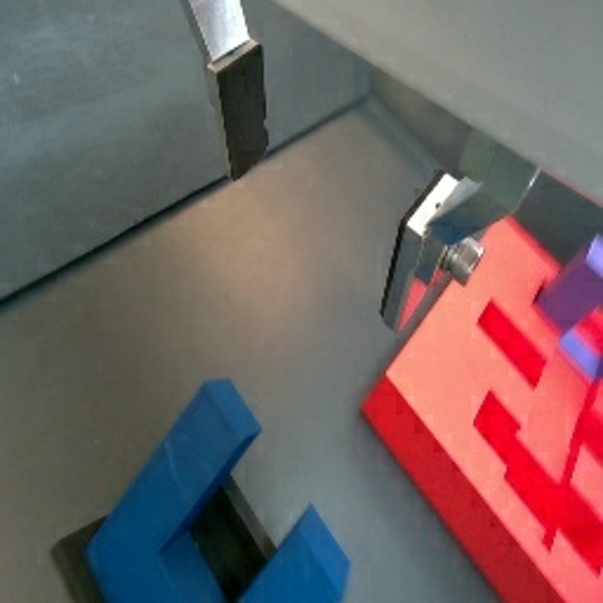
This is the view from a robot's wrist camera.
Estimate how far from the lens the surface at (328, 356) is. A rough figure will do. 32 cm
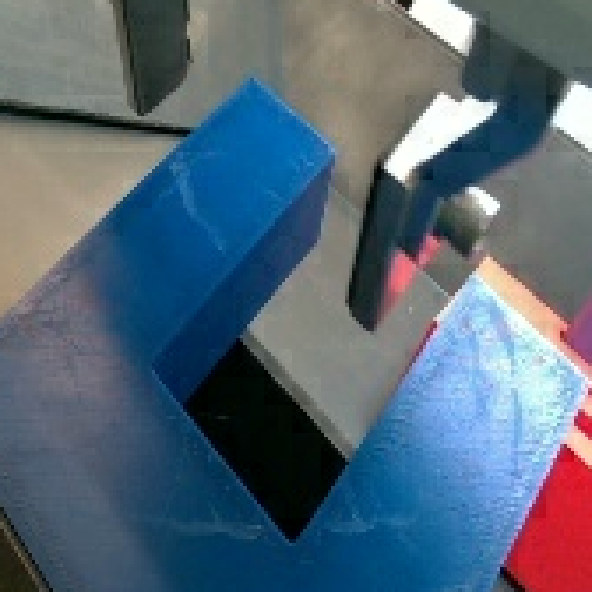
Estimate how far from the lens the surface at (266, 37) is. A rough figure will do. 57 cm
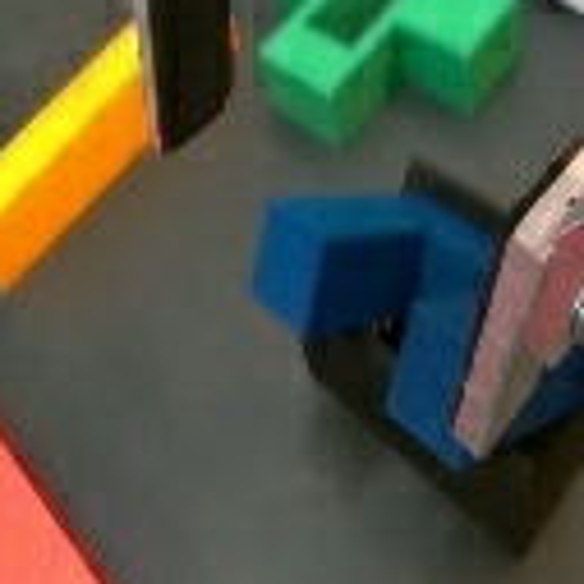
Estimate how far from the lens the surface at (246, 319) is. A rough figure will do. 38 cm
